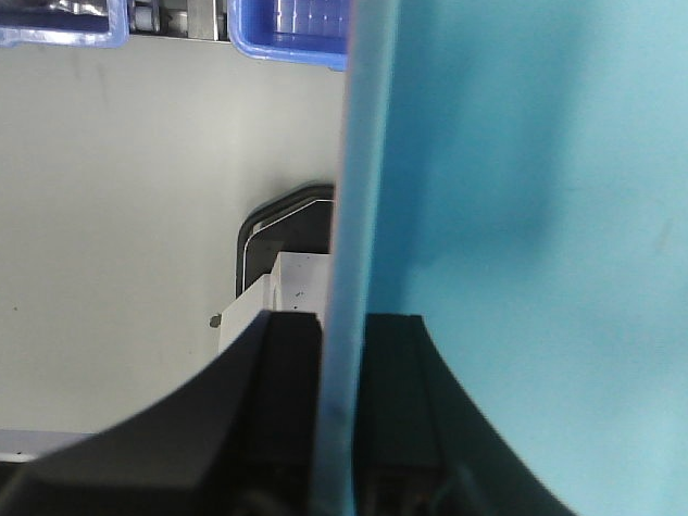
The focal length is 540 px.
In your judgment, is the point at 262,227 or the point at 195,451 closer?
the point at 195,451

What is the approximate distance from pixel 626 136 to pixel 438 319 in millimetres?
77

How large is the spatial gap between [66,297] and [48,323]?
0.254ft

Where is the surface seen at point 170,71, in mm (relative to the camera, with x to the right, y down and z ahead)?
(-326, -351, 997)

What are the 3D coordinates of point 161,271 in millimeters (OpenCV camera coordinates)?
(-360, 26, 1063)

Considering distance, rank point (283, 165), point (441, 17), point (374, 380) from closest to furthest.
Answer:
point (374, 380)
point (441, 17)
point (283, 165)

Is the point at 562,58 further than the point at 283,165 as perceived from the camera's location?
No

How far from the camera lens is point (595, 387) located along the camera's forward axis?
0.596 feet

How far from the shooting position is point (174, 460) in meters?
0.07

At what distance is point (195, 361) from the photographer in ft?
3.91

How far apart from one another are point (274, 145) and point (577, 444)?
2.817ft

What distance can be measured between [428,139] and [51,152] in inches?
39.66

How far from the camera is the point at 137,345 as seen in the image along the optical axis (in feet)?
3.73

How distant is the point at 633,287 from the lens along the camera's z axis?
17.2 cm

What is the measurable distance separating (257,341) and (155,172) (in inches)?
37.41

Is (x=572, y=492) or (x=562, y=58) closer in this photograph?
(x=562, y=58)

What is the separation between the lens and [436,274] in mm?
165

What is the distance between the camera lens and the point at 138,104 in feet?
3.09

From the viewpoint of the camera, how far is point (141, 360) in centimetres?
115.6

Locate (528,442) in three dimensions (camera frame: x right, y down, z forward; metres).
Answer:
(0.063, 0.063, 0.190)

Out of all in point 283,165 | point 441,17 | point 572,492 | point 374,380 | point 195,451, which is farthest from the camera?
point 283,165

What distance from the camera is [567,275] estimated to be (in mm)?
166

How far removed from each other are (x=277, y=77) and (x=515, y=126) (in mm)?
949
